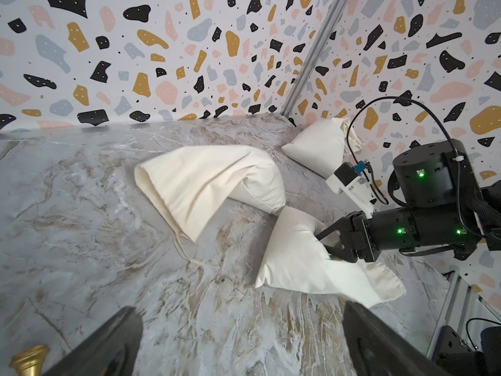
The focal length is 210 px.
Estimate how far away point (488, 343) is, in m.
0.337
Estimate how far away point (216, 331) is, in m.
0.310
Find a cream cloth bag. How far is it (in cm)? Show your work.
Position in the image: (315, 149)
Opposite edges: (302, 164), (347, 128)
Size in the image = √((347 - 302)² + (164 - 128)²) = 58 px
True size ≈ 16.9 cm
Distance from the camera = focal length · true size / size in the image = 210 · 16.9 / 58 = 61.2 cm
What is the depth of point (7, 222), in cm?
29.7
